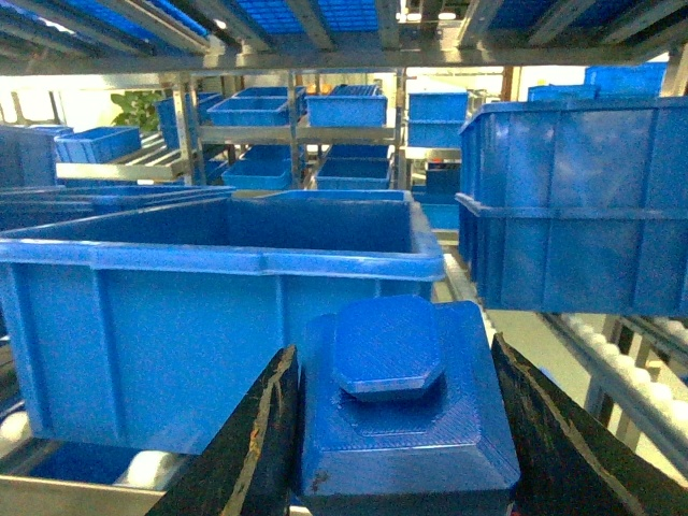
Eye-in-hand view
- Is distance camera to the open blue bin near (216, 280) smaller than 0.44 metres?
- yes
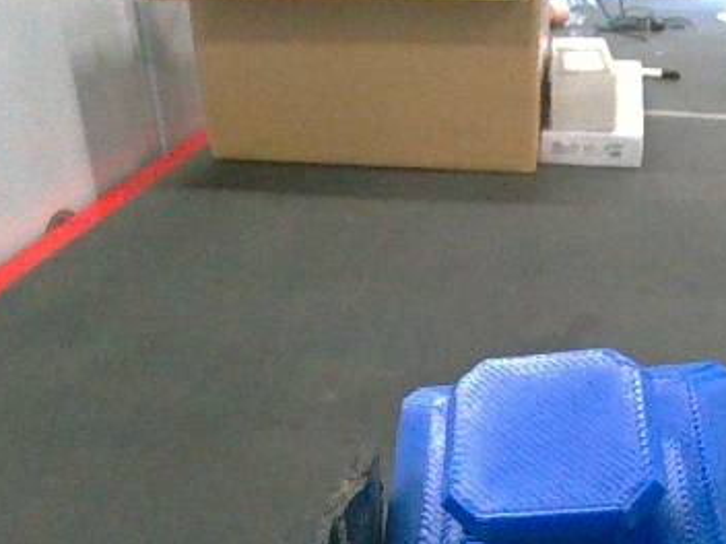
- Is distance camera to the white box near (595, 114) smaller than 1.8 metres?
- yes
